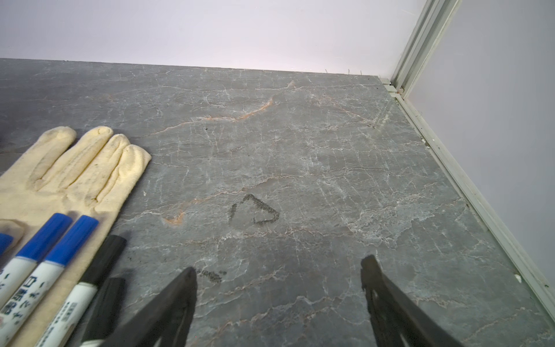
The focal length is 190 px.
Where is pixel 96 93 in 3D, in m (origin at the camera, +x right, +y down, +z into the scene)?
(-0.293, -0.110, 0.308)

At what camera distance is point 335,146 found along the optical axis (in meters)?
0.258

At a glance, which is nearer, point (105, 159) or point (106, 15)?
point (105, 159)

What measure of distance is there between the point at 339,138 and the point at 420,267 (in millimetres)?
159

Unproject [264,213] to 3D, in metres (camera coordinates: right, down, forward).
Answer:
(-0.016, 0.043, 0.193)

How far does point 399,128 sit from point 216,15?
0.352 meters

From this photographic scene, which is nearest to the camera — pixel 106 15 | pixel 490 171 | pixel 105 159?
pixel 105 159

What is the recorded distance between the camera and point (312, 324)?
0.141 m

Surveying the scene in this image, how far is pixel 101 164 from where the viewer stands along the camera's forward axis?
0.663 ft

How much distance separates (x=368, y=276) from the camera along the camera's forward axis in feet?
0.298

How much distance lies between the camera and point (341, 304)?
0.489 feet

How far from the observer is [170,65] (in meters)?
0.383

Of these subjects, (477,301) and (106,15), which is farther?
(106,15)

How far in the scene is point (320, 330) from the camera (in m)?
0.139

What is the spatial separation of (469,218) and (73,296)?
1.136ft

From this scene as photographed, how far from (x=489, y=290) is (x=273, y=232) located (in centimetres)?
18.4

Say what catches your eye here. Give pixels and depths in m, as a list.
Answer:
- cream woven glove [75, 168]: 0.200 m

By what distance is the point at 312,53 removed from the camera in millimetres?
382
